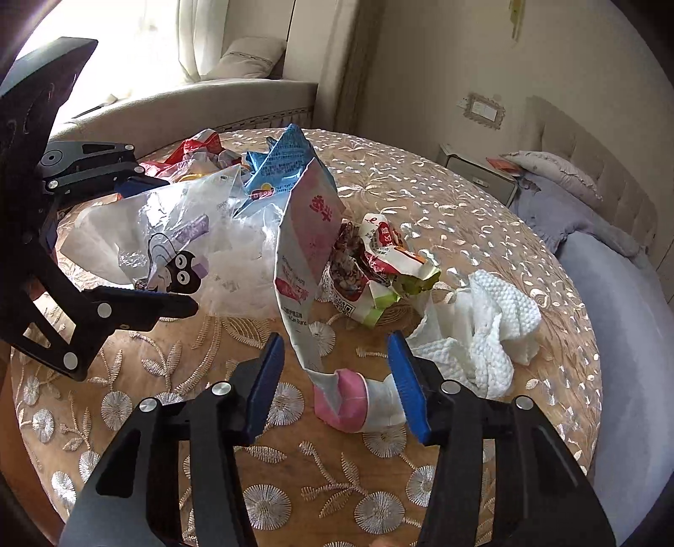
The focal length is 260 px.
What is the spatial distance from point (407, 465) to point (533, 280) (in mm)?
269

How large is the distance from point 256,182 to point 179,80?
1371 mm

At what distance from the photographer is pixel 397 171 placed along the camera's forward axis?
41.6cm

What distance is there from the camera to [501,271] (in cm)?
24.7

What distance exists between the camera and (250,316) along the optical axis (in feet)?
0.499

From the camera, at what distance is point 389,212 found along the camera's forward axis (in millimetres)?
288

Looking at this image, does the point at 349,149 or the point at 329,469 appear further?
the point at 349,149

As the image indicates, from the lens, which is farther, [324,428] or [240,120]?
[240,120]

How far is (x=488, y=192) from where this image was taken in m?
1.254

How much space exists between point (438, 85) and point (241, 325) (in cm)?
176.7

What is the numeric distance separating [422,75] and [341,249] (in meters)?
1.701

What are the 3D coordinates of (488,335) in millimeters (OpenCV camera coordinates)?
(91, 35, 132)

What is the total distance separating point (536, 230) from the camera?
0.910 m

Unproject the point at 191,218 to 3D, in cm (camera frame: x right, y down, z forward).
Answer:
(-7.1, -2.8, 11.1)

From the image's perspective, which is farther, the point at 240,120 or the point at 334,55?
the point at 334,55

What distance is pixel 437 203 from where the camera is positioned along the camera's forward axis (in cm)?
34.6

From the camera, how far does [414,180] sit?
0.397 metres

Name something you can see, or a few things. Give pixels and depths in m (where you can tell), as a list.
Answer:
- grey bedside cabinet [480, 177]: 1.226 m
- red wrapper [188, 147]: 0.237 m
- blue snack bag [277, 168]: 0.197 m
- curved beige window seat [189, 100]
- round embroidered table [337, 483]: 0.094 m
- red-and-green wrapper [379, 269]: 0.137 m
